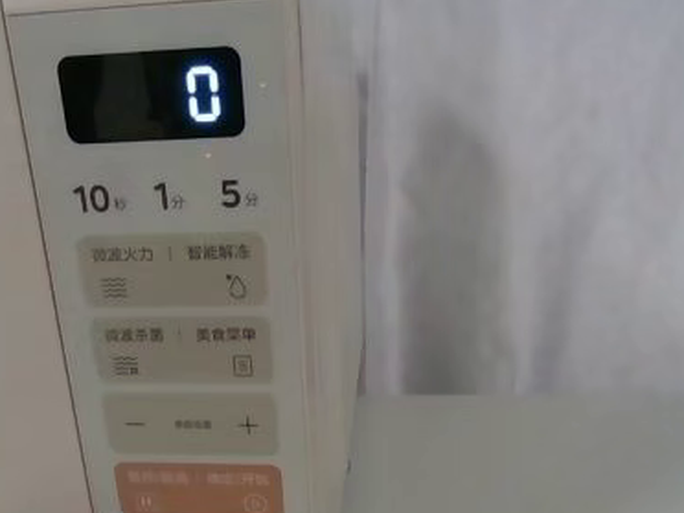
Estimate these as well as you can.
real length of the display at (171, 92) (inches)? 2.0 inches
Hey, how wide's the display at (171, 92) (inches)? 0.9 inches
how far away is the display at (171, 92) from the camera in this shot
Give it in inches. 8.0 inches
